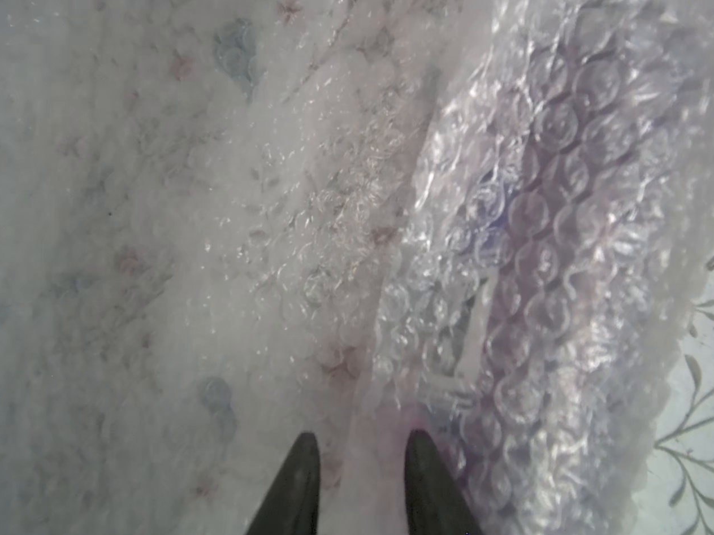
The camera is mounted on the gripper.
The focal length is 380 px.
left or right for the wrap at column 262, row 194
Left.
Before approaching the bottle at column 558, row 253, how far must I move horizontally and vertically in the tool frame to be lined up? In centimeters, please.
Right: 4.7 cm, up: 4.2 cm.
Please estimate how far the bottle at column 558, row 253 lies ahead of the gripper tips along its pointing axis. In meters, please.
0.021 m.
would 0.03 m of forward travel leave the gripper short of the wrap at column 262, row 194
Yes.
